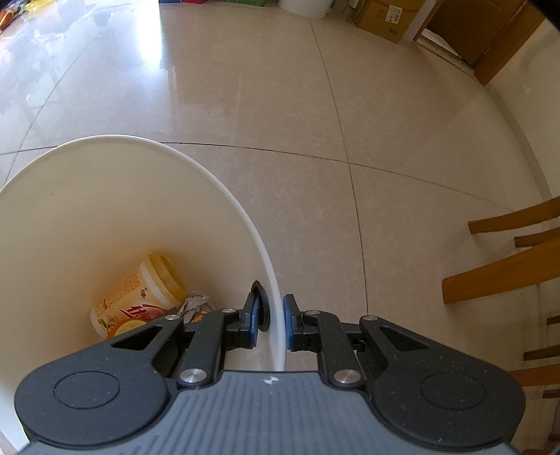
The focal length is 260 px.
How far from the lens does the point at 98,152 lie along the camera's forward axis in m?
0.131

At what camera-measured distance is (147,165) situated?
0.490 ft

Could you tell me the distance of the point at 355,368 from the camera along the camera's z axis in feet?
0.197

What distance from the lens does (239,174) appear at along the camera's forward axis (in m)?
0.445

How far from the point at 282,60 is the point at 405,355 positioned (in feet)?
2.478

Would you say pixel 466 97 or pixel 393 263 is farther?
pixel 466 97

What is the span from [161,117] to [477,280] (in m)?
0.698

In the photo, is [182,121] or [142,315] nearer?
[142,315]

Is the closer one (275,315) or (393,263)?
(275,315)

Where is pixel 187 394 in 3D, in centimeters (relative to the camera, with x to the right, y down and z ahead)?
(-2.0, 3.6, 5.0)

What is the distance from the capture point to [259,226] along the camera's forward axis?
42.1 centimetres

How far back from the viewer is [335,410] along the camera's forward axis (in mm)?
47

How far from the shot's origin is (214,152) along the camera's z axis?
17.70 inches

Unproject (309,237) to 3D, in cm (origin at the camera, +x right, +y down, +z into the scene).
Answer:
(6.0, -0.5, 43.5)

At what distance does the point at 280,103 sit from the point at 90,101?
17.78 inches

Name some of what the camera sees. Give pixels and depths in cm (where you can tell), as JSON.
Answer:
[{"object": "white bucket", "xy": [105, 196]}, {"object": "crumpled wrapper", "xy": [196, 304], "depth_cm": 30.0}, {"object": "yellow cup", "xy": [140, 297], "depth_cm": 27.5}]

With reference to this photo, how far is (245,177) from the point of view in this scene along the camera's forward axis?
0.446m

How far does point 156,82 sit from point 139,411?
2.119ft
